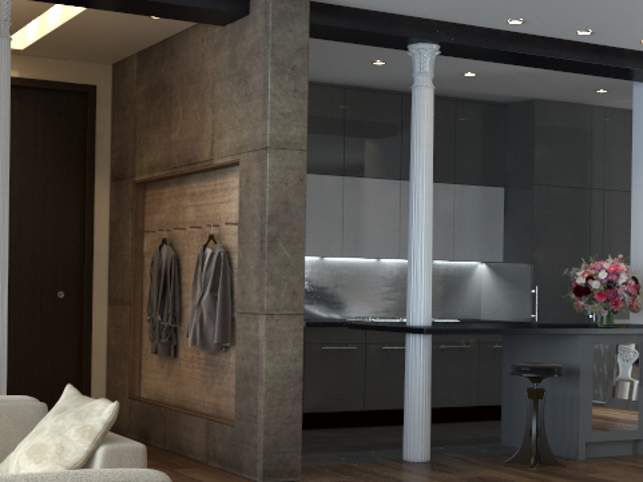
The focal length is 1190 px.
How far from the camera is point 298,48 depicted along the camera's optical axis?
7299 millimetres

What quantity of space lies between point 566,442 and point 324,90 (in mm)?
3829

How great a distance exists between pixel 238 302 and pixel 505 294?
4.49 meters

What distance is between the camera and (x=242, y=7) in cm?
745

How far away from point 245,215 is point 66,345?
114 inches

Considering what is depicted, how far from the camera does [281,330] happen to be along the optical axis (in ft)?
23.6

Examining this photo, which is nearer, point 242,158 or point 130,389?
point 242,158

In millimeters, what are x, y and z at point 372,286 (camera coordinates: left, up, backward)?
(-475, -426, -11076)

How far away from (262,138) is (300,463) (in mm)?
2008

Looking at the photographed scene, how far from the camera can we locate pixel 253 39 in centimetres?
741

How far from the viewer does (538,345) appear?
880cm

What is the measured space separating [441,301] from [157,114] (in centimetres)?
385

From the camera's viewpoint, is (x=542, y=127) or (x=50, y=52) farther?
(x=542, y=127)

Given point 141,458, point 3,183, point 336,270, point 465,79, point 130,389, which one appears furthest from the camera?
point 336,270

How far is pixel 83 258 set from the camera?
9.67 metres

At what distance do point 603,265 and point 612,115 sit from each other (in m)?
3.10

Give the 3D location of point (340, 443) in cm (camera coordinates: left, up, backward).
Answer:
(-14, -155, -901)

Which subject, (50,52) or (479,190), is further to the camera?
(479,190)

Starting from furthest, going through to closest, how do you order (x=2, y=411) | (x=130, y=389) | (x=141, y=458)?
(x=130, y=389), (x=2, y=411), (x=141, y=458)

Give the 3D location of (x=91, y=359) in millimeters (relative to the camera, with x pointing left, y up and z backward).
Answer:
(1869, -968, -9616)

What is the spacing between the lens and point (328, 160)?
10.5 metres

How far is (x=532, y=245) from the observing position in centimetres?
1101

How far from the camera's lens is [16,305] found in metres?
9.44
